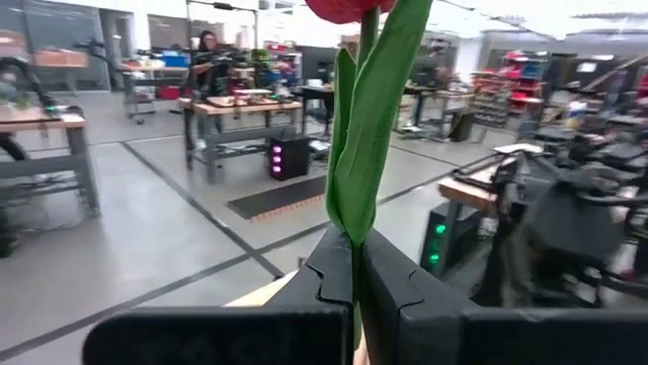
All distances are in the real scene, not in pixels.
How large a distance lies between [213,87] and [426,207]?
2.705 meters

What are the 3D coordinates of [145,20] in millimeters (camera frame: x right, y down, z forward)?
(-3103, -2821, 5581)

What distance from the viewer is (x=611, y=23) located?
14.409 feet

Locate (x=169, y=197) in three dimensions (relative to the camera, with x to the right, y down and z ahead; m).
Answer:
(-1.543, 0.117, 3.228)

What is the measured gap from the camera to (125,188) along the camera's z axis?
3.338 meters

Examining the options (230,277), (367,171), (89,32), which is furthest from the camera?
(89,32)

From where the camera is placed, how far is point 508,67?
17.195ft

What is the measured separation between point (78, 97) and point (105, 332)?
7.308 meters

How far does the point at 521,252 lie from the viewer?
295 millimetres

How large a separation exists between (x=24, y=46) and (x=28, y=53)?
102mm

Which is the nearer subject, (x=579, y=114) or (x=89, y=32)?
(x=579, y=114)

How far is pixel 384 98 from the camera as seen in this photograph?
86mm

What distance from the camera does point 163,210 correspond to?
117.68 inches

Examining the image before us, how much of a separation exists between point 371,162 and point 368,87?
20 mm

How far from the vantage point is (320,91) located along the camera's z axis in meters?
4.315

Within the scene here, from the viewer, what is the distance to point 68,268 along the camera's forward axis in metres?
2.184

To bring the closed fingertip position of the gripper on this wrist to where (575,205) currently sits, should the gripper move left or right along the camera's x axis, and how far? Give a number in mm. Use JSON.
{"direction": "right", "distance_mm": 201}

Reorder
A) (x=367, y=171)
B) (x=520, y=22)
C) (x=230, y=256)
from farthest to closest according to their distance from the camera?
(x=520, y=22) → (x=230, y=256) → (x=367, y=171)

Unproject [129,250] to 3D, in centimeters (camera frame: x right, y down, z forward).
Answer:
(-145.3, 48.4, 240.4)

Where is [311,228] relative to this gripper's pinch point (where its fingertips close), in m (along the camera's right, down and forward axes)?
(-0.139, 0.363, 2.794)

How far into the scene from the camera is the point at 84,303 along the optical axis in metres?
1.920

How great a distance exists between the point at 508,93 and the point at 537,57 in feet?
2.093

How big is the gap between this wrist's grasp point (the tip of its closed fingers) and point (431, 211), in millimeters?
2259

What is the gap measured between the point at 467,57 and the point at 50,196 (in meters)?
5.811

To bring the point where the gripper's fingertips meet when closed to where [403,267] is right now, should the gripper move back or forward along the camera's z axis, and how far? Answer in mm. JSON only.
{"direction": "back", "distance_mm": 34}

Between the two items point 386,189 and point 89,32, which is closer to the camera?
point 386,189

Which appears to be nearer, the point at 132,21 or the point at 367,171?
the point at 367,171
